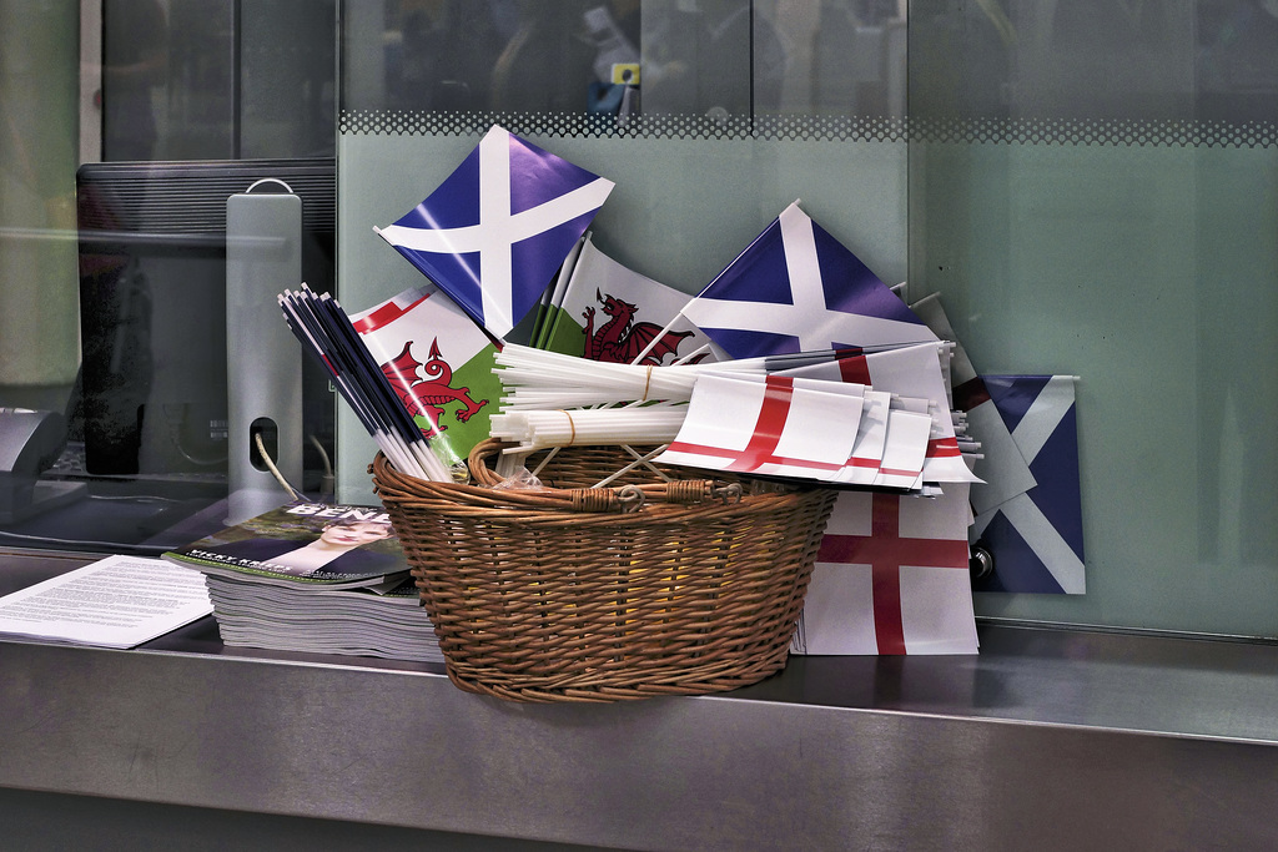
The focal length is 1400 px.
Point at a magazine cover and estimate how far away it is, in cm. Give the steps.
Pixel: (305, 547)
Edge pixels: (164, 554), (399, 544)
Size in pixels = √((399 − 164)² + (554 − 544)²) = 235 px
Real size ≈ 24.7 cm
Distance from the camera = focal length × real size / size in pixels = 1400 × 24.7 / 235 = 147.1 cm
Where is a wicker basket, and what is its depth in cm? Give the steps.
Pixel: (607, 575)
Edge pixels: (412, 568), (806, 586)
Size in pixels = √((806 − 412)² + (586 − 568)²) = 394 px
Real size ≈ 35.8 cm
Distance from the camera = focal length × real size / size in pixels = 1400 × 35.8 / 394 = 127.2 cm
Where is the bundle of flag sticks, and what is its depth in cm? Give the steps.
Pixel: (361, 381)
Edge pixels: (295, 291), (434, 480)
Size in pixels = √((434 − 295)² + (480 − 291)²) = 235 px
Real size ≈ 21.5 cm
Distance from the camera = focal length × real size / size in pixels = 1400 × 21.5 / 235 = 128.1 cm
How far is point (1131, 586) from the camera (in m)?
1.53
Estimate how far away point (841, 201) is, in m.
1.56
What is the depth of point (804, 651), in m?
1.44
